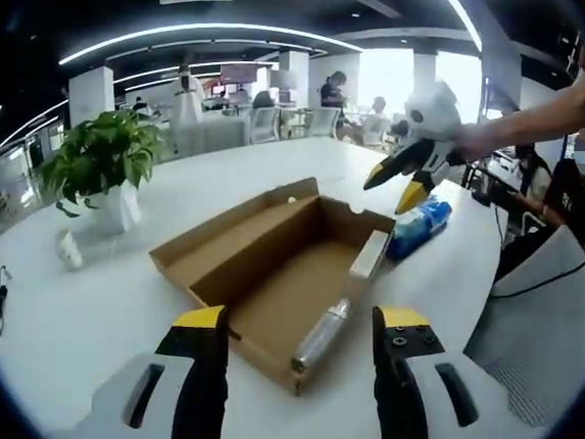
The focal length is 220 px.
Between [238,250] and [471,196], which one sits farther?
[471,196]

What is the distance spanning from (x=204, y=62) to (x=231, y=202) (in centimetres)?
665.6

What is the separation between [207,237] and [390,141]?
15.664 feet

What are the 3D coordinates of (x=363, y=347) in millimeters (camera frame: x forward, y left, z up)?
(237, -93, -168)

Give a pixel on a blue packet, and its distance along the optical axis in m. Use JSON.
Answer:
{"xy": [421, 228], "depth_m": 0.393}

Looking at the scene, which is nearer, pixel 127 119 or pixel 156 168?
pixel 127 119

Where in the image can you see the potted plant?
(101,158)

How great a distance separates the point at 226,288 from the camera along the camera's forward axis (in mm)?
264

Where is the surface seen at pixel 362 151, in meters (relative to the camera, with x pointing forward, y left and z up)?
(1.072, -0.375, 0.361)

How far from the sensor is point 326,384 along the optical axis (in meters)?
0.197

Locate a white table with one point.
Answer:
(82, 316)

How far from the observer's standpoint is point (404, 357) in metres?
0.061

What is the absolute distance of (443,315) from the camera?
260 mm

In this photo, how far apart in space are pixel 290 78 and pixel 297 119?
868 mm

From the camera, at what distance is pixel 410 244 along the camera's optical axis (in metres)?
0.382

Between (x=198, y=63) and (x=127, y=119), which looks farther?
(x=198, y=63)

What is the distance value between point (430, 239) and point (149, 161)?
690mm

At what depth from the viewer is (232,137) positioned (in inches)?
45.10

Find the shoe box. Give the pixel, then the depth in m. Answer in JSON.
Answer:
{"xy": [284, 265], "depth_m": 0.364}

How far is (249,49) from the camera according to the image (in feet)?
15.597

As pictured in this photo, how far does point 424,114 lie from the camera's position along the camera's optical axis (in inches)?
8.85
